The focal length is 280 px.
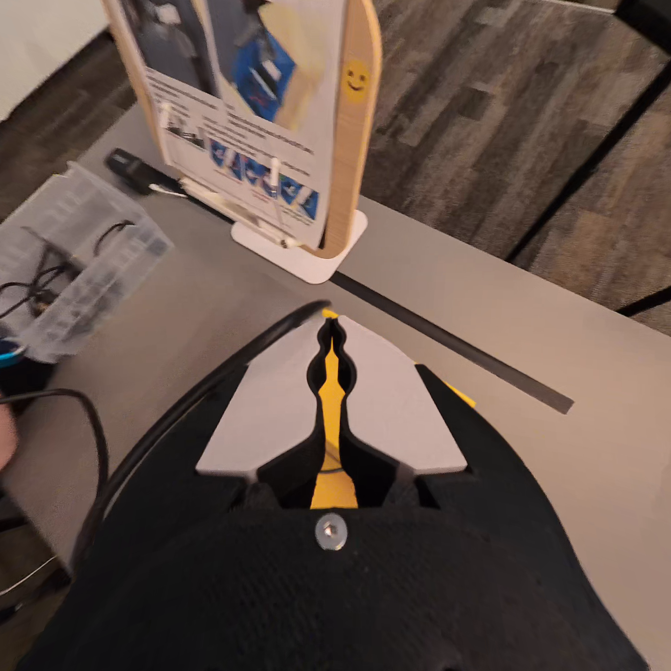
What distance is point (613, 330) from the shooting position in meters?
0.416

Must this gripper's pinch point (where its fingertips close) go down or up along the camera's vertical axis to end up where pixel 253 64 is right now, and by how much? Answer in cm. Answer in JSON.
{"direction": "up", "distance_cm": 23.1}

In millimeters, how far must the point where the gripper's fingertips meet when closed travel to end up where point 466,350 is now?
353

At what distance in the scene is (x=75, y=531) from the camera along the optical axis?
1.383ft

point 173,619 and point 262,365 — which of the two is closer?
point 173,619

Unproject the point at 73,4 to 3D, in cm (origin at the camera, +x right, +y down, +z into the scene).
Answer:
(-176.3, -222.9, 189.5)

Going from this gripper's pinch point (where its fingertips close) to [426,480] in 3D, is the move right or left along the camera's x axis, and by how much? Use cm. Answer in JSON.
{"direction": "right", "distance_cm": 2.2}

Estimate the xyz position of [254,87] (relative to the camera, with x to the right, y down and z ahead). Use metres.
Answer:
(-0.075, -0.230, 0.260)

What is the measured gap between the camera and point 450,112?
1502 millimetres

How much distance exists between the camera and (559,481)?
0.370 metres

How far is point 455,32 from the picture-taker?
1.677 meters

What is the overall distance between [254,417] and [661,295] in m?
0.938

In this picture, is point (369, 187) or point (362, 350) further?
point (369, 187)

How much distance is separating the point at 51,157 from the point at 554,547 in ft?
9.166

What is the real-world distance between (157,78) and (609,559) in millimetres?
782

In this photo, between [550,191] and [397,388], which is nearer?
[397,388]

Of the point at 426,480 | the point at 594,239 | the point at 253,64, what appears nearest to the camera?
the point at 426,480

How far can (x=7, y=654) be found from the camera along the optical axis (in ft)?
1.208

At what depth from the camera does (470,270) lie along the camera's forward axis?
469 mm

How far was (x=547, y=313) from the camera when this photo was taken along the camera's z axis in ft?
1.426

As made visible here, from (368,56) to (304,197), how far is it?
0.438ft

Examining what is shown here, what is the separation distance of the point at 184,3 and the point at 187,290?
0.372m

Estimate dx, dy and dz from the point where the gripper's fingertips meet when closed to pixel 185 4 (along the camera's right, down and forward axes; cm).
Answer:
(-13.0, -28.4, 10.2)

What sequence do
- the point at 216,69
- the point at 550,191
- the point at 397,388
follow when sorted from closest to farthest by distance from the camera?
the point at 397,388 → the point at 216,69 → the point at 550,191

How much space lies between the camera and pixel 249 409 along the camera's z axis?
79mm

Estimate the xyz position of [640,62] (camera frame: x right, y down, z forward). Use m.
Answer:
(1.559, -1.394, 1.439)

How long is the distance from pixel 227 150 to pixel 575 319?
538 millimetres
